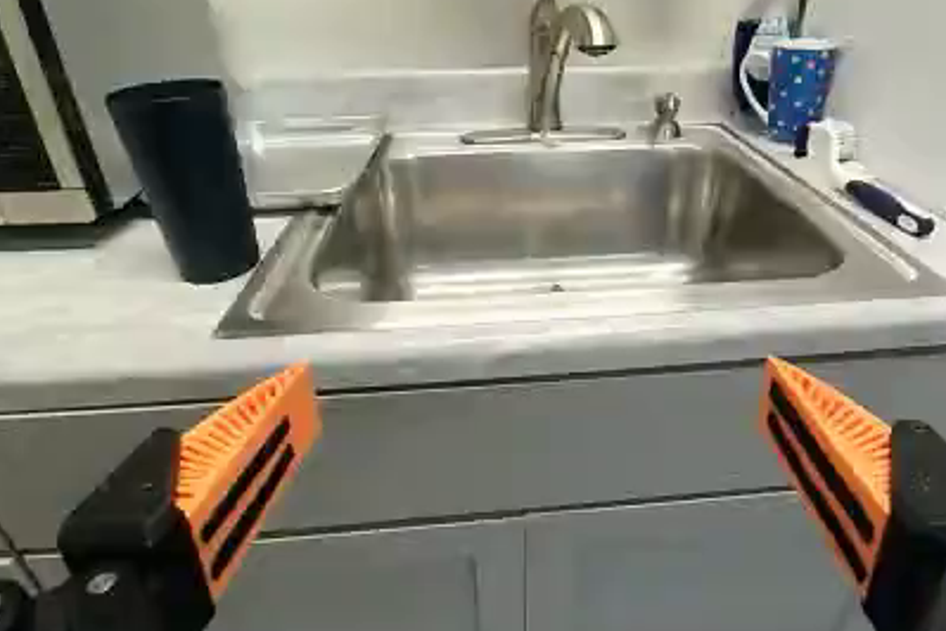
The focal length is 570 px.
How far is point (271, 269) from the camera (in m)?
0.55
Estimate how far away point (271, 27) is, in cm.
88.8
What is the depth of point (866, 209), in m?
0.65
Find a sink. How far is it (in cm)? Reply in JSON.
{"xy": [558, 228], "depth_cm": 90.5}
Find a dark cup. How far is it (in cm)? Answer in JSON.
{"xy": [188, 179], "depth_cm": 48.1}
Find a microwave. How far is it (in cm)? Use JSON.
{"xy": [145, 13], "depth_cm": 65.0}
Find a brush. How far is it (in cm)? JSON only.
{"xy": [887, 207], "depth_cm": 62.1}
